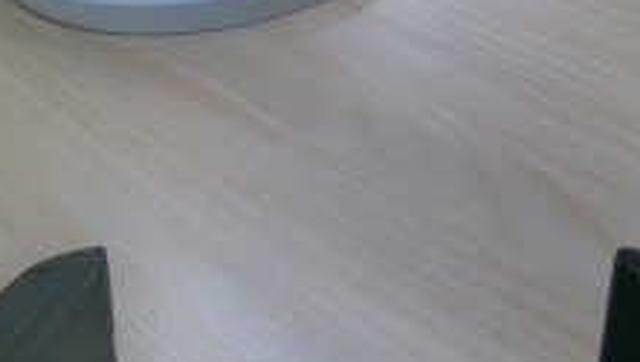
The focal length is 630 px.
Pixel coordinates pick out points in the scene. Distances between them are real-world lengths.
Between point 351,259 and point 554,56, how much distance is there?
0.101 metres

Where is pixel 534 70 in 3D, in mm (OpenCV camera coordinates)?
(68, -35, 206)

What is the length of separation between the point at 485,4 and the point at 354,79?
5.9 cm

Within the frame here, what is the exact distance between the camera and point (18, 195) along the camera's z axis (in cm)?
19.0

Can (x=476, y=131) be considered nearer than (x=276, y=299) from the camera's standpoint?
No

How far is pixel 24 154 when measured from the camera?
201 millimetres

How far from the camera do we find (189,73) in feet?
0.721

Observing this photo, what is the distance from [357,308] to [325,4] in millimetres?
127

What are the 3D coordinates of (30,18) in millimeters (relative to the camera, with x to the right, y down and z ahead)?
(-114, -63, 250)

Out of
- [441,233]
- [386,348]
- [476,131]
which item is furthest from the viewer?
[476,131]

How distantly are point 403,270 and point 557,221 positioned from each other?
0.044 m

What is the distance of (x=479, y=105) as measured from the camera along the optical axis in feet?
0.649

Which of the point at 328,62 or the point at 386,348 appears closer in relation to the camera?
the point at 386,348

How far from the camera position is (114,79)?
0.221m

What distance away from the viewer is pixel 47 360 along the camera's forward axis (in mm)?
73

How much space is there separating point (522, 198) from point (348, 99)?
2.49 inches

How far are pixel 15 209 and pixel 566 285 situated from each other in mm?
156

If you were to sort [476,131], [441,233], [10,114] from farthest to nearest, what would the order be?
[10,114]
[476,131]
[441,233]

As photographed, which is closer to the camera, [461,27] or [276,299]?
[276,299]

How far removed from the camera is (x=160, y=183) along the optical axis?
0.188 m

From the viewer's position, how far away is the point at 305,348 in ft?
0.490

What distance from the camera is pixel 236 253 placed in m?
0.169

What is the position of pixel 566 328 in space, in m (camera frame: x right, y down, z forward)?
(0.058, 0.035, 0.148)
